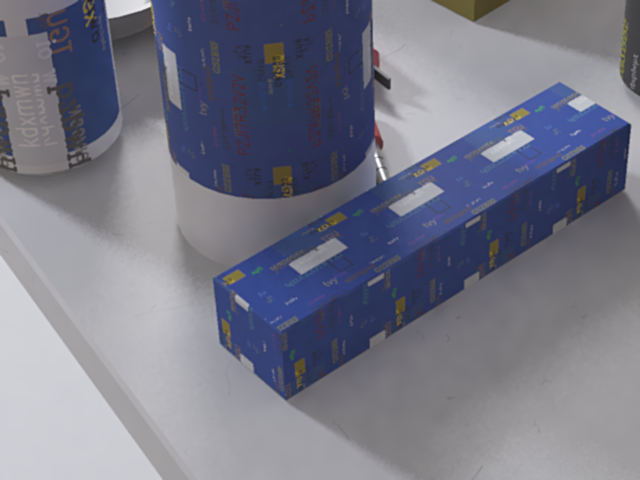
- range the spot at pixel (19,95) to the box at (419,238): 19.0 centimeters
- the spot at pixel (3,28) vs the spot at pixel (617,6) nearer camera: the spot at pixel (3,28)
- the box at (419,238) depth estimate: 66.8 centimeters
- which farther the spot at pixel (412,111) or the spot at pixel (122,374): the spot at pixel (412,111)
- real distance the spot at pixel (3,28) to the spot at pixel (122,374): 15.6 centimeters
